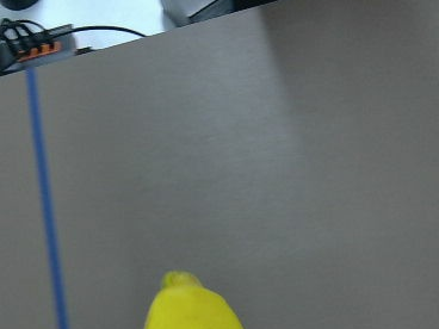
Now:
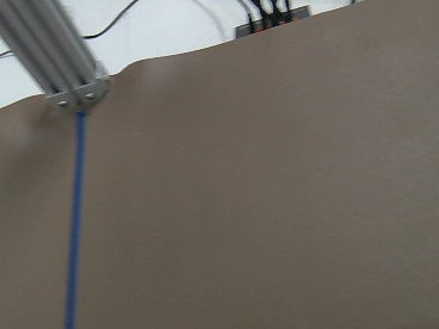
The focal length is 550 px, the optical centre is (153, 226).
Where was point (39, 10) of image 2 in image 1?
out of view
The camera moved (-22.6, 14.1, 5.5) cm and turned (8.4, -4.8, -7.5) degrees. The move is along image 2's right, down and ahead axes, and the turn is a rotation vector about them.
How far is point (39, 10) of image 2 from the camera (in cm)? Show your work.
Match in image 1: out of view, so can't triangulate
Depth by eye ≈ 50.3 cm
